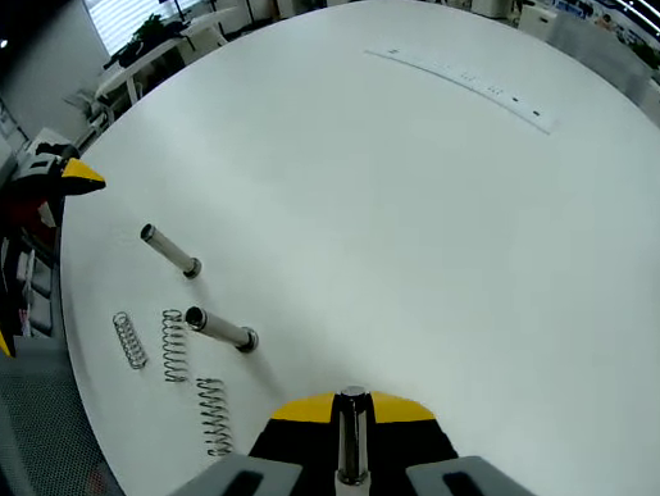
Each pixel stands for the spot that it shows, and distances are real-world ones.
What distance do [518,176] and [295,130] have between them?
0.731 ft

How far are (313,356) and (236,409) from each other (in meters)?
0.06

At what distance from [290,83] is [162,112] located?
0.27m

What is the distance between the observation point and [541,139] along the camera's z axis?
216mm

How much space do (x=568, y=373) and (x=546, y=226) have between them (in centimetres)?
11.9

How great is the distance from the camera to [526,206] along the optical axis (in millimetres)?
179

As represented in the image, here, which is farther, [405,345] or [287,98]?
[287,98]

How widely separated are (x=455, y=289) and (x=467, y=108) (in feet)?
0.72

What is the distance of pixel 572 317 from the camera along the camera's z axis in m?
0.13

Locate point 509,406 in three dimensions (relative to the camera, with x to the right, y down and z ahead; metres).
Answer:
(0.108, 0.096, 0.116)

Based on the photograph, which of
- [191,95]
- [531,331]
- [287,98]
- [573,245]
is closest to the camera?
[531,331]

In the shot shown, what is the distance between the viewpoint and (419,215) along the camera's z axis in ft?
0.62

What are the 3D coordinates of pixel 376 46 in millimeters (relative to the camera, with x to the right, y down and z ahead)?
(69, -349, 365)

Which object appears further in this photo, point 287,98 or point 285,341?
point 287,98

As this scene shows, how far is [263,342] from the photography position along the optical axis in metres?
0.16

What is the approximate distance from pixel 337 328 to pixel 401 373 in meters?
0.05

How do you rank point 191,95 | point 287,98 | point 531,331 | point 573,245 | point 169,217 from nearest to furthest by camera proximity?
1. point 531,331
2. point 573,245
3. point 169,217
4. point 287,98
5. point 191,95

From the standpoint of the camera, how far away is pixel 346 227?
0.19 m

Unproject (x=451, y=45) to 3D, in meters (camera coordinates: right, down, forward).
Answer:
(0.212, -0.384, 0.358)

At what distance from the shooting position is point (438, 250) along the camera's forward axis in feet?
0.57

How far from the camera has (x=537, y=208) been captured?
0.580 ft

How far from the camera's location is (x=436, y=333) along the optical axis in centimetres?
14.8

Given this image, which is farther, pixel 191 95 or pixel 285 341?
pixel 191 95
